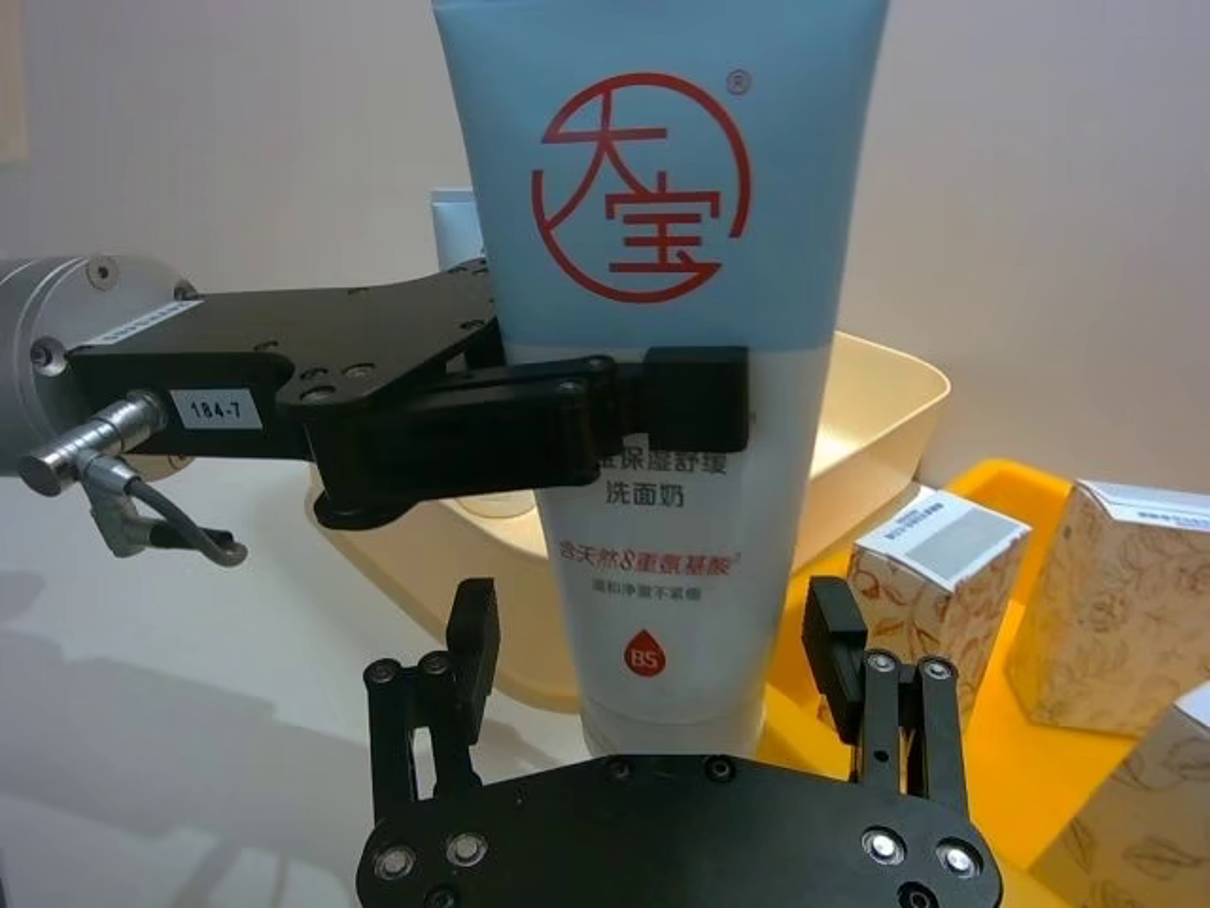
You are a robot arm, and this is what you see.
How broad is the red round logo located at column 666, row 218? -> 34 mm
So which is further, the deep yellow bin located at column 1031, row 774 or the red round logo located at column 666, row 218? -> The deep yellow bin
